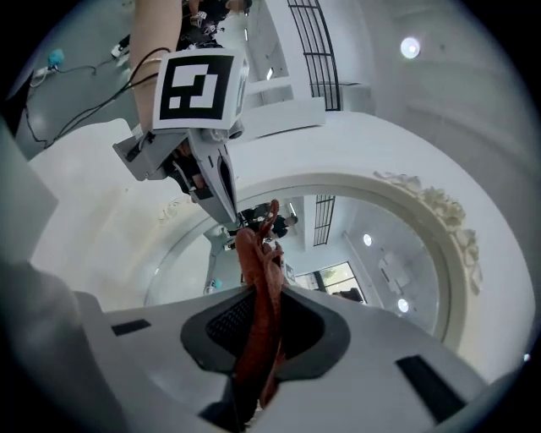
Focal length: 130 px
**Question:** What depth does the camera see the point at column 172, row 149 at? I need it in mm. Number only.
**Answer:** 83

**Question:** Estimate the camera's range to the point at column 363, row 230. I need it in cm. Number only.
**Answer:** 495.6

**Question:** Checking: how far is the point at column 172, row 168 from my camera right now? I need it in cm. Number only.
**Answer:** 12.1

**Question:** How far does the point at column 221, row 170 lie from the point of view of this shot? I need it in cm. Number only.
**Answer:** 16.1

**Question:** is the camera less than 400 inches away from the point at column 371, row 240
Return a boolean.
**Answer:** true

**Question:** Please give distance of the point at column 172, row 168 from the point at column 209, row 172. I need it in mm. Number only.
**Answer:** 55

